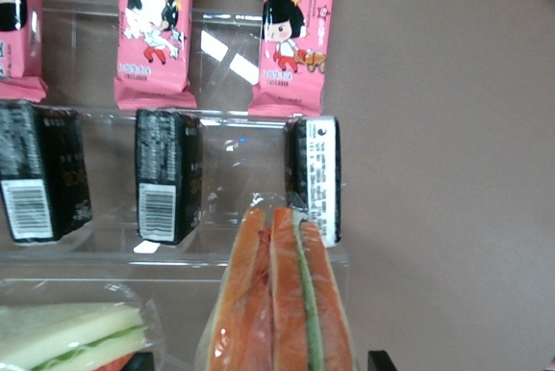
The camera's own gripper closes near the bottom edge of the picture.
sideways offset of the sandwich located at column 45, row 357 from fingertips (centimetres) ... 10.3 left
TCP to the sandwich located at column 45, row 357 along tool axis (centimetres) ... 1.4
